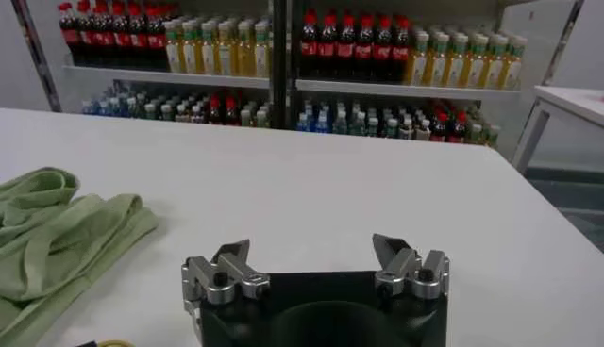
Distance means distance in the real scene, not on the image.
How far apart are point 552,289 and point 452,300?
0.109 m

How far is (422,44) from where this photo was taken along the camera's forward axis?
118.1 cm

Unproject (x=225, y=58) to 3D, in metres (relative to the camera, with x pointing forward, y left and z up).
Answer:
(1.261, 0.325, 0.478)

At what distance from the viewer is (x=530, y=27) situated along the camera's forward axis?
116.9 cm

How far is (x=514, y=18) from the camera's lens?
1307 millimetres

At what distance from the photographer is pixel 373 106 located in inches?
58.79

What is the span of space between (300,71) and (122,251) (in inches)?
42.30

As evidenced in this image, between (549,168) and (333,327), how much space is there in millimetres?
2463

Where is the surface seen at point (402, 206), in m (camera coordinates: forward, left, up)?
(0.422, -0.131, -0.039)

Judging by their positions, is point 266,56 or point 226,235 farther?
point 266,56

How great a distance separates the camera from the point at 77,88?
1442 millimetres

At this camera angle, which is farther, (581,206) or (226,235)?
(581,206)

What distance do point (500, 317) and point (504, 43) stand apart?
3.967ft

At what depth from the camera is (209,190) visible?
437 mm

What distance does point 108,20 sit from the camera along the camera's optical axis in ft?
4.069

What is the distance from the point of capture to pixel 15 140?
53.7 cm

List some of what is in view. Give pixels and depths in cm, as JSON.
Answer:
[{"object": "shirt", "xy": [56, 236], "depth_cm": 31.2}]

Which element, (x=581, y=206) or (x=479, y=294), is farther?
(x=581, y=206)
